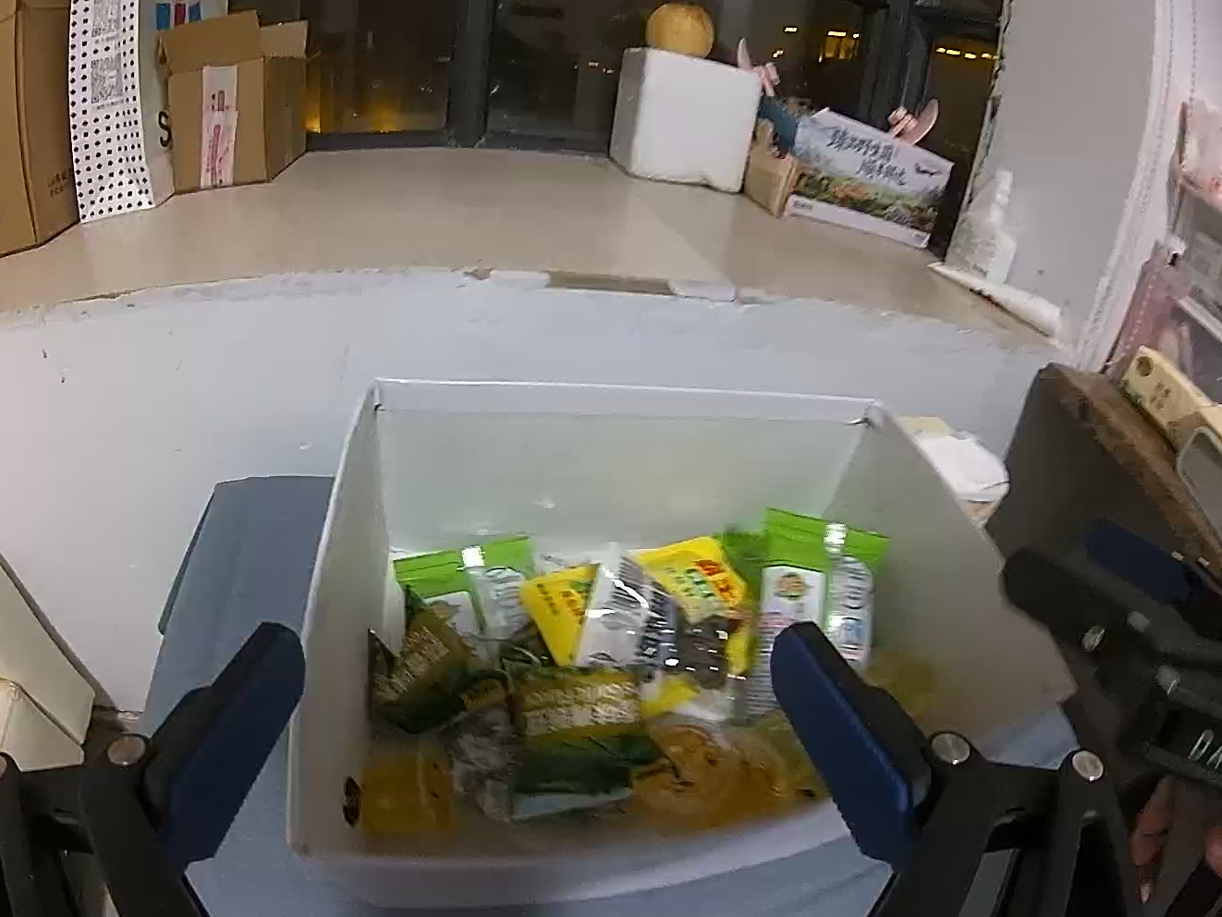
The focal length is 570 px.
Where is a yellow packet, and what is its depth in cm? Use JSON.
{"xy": [554, 600], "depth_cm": 27.3}
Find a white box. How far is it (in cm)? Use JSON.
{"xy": [441, 462], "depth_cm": 28.9}
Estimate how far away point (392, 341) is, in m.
0.370
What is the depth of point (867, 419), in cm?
30.1
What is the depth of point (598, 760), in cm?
19.6
